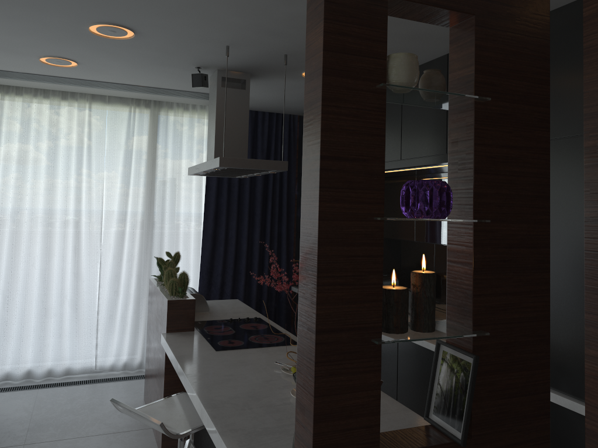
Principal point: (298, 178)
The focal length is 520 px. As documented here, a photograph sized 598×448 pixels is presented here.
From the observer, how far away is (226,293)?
511 centimetres

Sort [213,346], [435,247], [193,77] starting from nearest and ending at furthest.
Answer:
[213,346]
[193,77]
[435,247]

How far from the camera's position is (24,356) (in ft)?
14.6

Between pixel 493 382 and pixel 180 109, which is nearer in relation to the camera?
pixel 493 382

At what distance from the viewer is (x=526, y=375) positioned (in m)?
1.41

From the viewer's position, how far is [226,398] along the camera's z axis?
215 centimetres

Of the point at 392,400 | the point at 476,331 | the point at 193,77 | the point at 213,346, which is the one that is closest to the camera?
the point at 476,331

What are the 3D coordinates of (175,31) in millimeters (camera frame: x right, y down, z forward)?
(-704, -838, 2942)

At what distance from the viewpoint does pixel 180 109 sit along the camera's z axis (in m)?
5.06

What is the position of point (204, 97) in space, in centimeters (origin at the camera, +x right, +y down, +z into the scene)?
(-85, -73, 466)

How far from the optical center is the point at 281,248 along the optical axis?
539 centimetres

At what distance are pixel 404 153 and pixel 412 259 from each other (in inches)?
54.0

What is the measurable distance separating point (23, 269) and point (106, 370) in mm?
1181

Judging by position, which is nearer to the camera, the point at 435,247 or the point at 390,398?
the point at 390,398

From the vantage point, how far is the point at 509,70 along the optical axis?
144 cm

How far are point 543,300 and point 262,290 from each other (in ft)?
13.3

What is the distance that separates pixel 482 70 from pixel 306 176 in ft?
1.89

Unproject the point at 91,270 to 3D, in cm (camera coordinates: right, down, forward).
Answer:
(-189, 84, 470)

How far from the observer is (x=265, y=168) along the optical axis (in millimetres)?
3222

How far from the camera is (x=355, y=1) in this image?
1261mm

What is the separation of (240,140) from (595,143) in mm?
2345

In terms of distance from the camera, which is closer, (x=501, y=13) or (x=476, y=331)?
(x=476, y=331)

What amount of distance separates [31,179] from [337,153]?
13.6 ft
